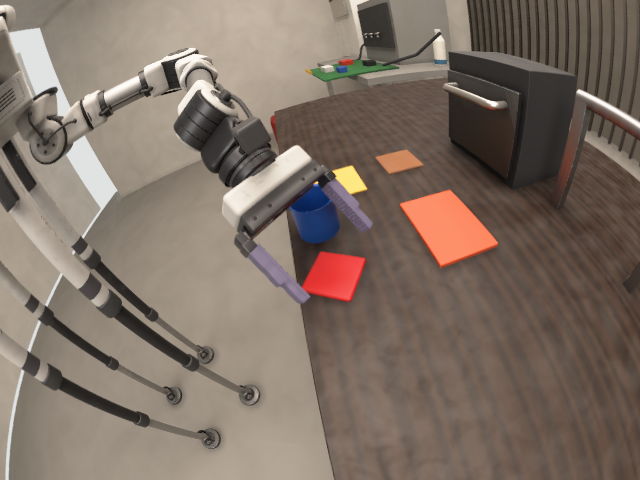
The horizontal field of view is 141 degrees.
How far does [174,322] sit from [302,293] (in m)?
1.434

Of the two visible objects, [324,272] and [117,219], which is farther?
[117,219]

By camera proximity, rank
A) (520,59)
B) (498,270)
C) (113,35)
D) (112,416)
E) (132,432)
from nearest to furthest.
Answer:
1. (498,270)
2. (520,59)
3. (132,432)
4. (112,416)
5. (113,35)

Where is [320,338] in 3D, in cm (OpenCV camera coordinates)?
(0.1, 11.3, 28.6)

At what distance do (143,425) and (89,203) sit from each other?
422.8cm

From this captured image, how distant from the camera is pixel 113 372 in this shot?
1.119 meters

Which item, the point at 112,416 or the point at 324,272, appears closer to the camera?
the point at 324,272

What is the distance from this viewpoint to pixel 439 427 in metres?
0.184

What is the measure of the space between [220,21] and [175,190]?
6.856 feet

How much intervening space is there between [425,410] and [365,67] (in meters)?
1.719

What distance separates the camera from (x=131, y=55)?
2.019 m

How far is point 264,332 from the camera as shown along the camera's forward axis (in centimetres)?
118.0

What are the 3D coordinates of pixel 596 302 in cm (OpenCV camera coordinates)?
(36.7, 8.3, 19.8)

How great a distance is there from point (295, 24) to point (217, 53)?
97.2 cm

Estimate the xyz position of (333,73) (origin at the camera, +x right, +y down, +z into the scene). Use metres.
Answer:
(0.083, -1.024, 1.378)

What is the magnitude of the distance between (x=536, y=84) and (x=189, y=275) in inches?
73.44

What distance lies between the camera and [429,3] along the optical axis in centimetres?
106.1

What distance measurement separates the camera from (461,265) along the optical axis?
0.307 metres

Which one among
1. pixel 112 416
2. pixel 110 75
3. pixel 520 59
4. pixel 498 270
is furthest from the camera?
pixel 110 75

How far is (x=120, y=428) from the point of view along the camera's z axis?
850 millimetres

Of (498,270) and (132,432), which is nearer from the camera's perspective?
(498,270)

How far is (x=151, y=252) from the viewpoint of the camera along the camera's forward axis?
191.0 cm

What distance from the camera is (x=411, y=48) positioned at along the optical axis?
1.280 metres
